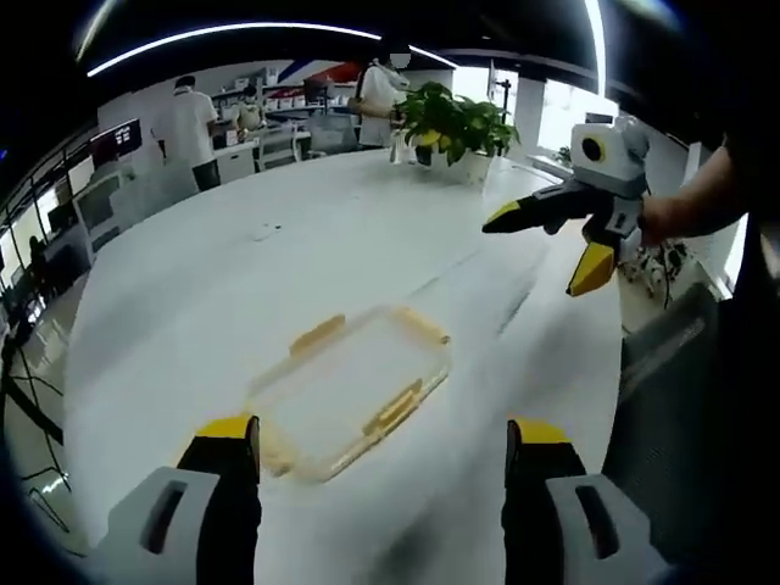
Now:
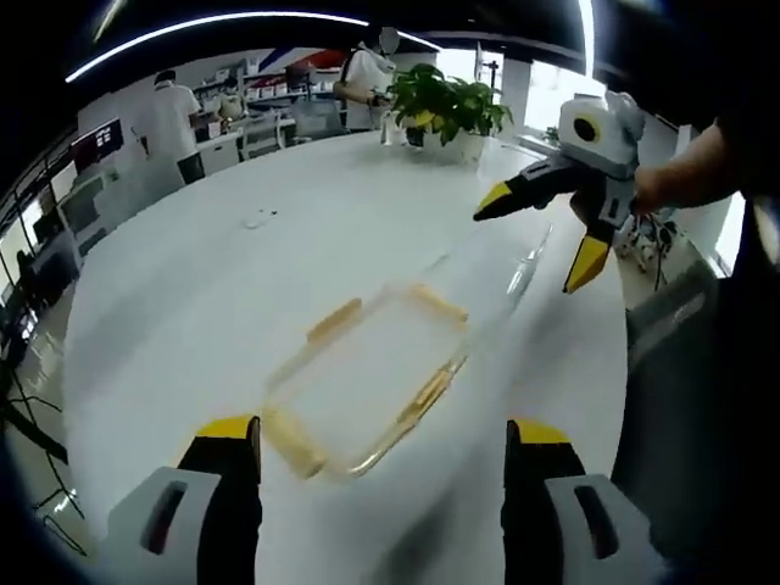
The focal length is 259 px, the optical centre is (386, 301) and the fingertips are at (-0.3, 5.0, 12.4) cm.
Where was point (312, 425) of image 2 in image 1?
[288, 430]
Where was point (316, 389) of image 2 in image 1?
[294, 397]
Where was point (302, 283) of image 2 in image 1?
[297, 296]
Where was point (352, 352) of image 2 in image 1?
[332, 366]
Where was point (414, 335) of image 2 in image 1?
[393, 354]
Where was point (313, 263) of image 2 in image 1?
[310, 278]
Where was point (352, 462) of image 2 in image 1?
[320, 467]
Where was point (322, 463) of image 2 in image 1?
[289, 465]
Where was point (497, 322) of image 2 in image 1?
[479, 345]
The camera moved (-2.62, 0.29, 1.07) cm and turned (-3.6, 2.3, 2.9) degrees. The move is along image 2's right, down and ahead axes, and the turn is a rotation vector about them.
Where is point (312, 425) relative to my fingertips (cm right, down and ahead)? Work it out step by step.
Match in image 1: (288, 430)
Lens distortion: too large to triangulate
Estimated depth ≈ 17.3 cm
Right of the camera ≈ -5.5 cm
Down from the camera ≈ 9.3 cm
From the fingertips = (right, down, depth) − fingertips = (-5.5, 9.3, 17.3) − (-0.3, 5.0, 12.4) = (-5.2, 4.3, 4.9) cm
Would closing now pinch that exact spot? no
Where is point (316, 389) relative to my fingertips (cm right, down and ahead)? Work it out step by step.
Match in image 1: (294, 397)
Lens distortion: too large to triangulate
Estimated depth ≈ 19.5 cm
Right of the camera ≈ -5.6 cm
Down from the camera ≈ 7.0 cm
From the fingertips = (right, down, depth) − fingertips = (-5.6, 7.0, 19.5) − (-0.3, 5.0, 12.4) = (-5.3, 2.0, 7.1) cm
Would closing now pinch that exact spot? no
